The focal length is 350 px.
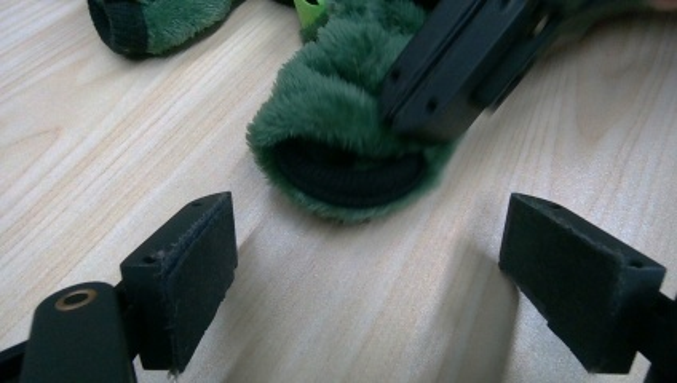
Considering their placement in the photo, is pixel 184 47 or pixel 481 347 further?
pixel 184 47

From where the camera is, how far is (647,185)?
4.54 inches

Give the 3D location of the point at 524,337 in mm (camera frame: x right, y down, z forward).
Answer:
(51, 40, 94)

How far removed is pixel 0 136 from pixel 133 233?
0.069 m

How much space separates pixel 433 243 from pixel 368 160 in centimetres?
3.3

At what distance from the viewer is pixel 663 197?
11.3 centimetres

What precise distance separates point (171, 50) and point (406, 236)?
124 mm

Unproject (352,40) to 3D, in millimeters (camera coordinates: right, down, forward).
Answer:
(4, -41, 93)

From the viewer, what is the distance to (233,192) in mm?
114

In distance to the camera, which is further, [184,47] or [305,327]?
[184,47]

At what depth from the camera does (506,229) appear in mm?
89

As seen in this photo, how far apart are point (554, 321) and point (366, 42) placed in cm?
8.0

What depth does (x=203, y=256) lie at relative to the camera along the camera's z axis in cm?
7.2

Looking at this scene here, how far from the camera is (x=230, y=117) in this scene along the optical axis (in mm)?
129

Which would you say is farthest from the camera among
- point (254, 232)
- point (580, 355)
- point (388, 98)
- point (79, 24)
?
point (79, 24)

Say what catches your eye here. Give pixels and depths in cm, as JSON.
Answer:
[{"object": "dark ribbed cuff", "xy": [344, 171], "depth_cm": 9.7}]

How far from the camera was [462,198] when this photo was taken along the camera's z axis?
0.372 feet

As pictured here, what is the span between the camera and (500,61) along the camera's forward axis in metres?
0.080
